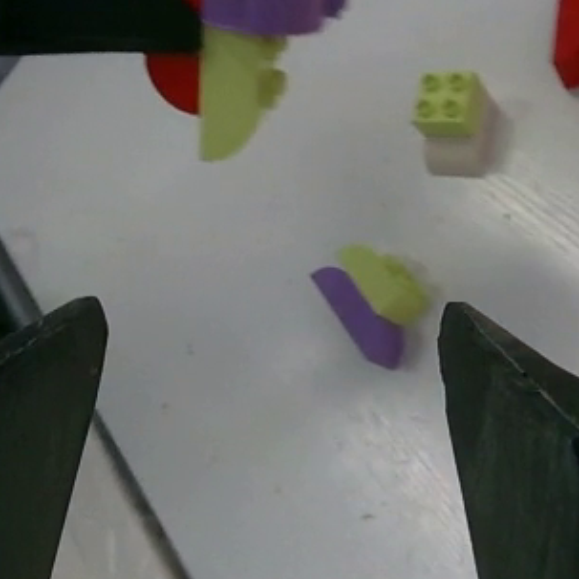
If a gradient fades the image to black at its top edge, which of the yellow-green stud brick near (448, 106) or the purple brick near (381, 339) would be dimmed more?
the yellow-green stud brick

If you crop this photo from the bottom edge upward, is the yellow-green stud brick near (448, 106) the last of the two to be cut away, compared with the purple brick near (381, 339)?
yes

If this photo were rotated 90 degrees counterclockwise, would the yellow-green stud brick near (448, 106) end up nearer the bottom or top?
top

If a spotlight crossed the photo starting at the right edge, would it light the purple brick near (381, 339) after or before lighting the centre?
before

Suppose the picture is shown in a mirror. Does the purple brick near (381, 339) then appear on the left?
yes

